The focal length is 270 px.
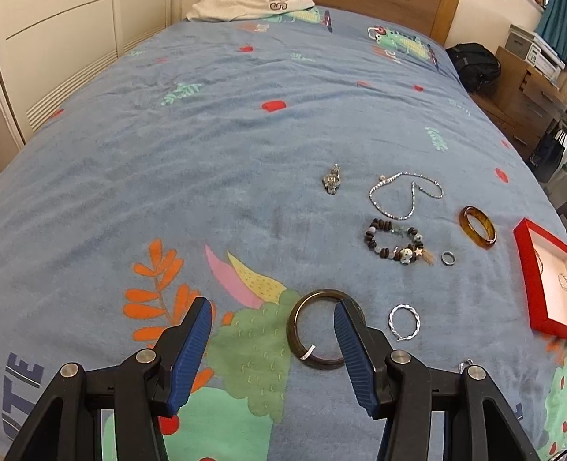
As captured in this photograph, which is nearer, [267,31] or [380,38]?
[267,31]

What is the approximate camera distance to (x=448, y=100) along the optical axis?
2.316 ft

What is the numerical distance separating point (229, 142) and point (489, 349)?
0.441 meters

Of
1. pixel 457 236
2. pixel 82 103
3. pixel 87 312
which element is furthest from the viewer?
pixel 82 103

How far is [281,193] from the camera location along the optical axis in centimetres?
32.3

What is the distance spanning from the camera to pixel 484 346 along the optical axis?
0.235m

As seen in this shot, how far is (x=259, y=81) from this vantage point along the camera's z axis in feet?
1.659

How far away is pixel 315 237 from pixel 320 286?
59mm

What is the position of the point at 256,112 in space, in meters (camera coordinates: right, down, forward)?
(-0.044, -0.199, 0.425)

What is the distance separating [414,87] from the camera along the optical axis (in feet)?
2.256

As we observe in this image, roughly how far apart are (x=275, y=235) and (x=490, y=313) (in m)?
0.293

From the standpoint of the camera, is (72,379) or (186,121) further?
(186,121)

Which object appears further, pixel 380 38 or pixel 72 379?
pixel 380 38

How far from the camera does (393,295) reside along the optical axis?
26.8 cm

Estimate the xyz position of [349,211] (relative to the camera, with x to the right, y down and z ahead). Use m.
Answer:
(0.080, -0.022, 0.323)

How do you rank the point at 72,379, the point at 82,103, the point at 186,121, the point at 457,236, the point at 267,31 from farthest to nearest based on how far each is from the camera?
the point at 267,31 > the point at 82,103 > the point at 186,121 > the point at 457,236 > the point at 72,379

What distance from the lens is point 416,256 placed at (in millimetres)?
296

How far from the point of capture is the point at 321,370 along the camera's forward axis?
0.215m

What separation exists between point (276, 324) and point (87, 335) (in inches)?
7.27

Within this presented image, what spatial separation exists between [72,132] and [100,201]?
9.14 inches

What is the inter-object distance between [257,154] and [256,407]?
301 millimetres

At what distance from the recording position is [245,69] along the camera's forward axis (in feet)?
1.795

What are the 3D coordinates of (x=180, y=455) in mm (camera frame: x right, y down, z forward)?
(-81, 182, 150)
